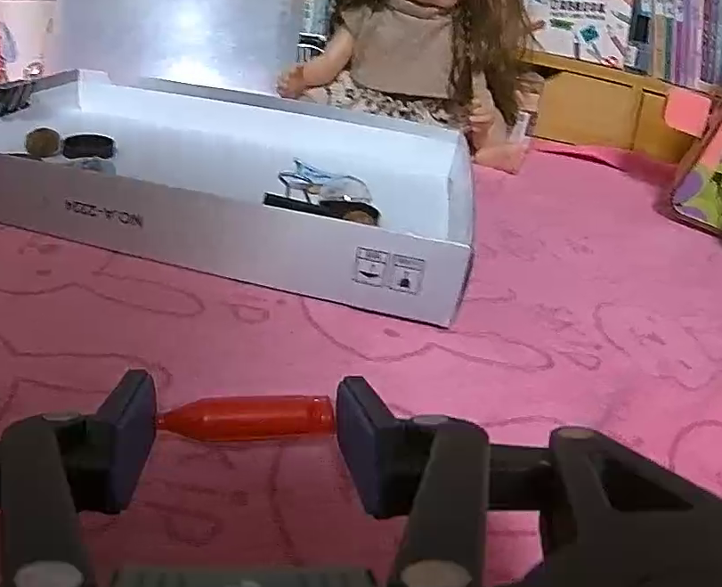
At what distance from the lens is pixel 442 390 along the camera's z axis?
9.05 inches

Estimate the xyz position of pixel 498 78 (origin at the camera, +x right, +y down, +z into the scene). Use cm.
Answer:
(12.0, -17.7, 53.3)

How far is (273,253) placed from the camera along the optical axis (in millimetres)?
261

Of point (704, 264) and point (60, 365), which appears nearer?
point (60, 365)

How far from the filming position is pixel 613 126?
0.620 metres

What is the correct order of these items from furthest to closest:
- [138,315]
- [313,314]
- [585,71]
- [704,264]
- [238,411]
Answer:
[585,71]
[704,264]
[313,314]
[138,315]
[238,411]

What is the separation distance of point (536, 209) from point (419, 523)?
393 millimetres

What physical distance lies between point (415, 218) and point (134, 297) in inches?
7.13

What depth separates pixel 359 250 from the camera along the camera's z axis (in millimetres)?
256

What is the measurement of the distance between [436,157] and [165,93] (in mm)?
207

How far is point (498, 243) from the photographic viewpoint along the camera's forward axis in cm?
37.1

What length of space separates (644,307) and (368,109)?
321 mm

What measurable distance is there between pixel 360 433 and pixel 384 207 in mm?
276

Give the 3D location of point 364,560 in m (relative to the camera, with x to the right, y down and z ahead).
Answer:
(0.003, 0.066, 0.156)

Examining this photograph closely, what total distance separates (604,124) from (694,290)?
0.311 meters

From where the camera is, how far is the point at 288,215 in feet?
0.833

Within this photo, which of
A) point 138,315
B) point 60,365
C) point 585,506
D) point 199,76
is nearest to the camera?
point 585,506

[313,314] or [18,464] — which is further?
[313,314]

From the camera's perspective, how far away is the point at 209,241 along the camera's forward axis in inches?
10.31

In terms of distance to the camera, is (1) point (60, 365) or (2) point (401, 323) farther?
(2) point (401, 323)

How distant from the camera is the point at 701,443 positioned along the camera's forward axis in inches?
8.78

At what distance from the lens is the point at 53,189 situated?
0.855ft

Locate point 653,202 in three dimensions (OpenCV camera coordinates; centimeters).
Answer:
(25.2, -7.0, 52.3)
